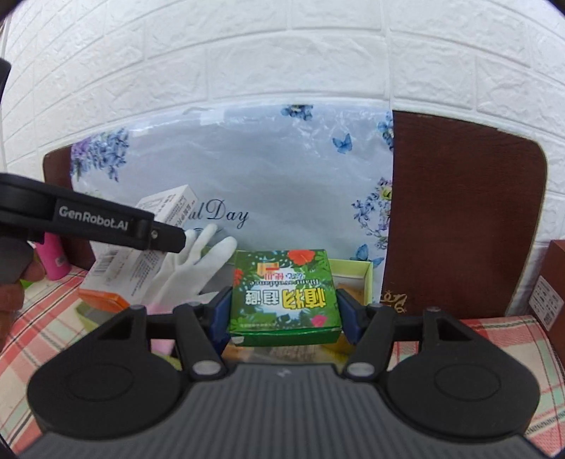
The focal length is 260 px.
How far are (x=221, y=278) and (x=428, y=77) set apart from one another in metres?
0.314

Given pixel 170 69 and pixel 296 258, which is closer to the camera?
pixel 296 258

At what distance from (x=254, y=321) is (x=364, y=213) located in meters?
0.179

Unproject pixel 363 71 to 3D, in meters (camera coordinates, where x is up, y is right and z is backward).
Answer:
(0.160, 0.082, -0.223)

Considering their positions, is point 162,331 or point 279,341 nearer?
point 162,331

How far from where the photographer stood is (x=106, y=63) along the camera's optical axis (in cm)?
27.1

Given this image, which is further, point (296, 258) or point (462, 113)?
point (462, 113)

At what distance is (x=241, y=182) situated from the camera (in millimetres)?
277

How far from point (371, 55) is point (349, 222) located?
0.179 m

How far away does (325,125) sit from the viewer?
0.236 m

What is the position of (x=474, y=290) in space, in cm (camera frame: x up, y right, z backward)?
(-7.8, 24.1, -25.9)

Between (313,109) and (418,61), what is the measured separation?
128 mm

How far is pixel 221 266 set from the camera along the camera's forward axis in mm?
273

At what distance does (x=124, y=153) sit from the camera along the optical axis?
296 mm

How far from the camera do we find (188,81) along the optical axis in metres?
0.266

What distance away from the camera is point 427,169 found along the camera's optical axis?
8.96 inches

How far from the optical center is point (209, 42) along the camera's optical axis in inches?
9.47

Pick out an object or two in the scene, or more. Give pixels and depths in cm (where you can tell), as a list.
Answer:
- pink bottle (55, 258)
- white fabric glove (198, 261): 26.8 cm
- dark brown board (463, 219): 23.5 cm
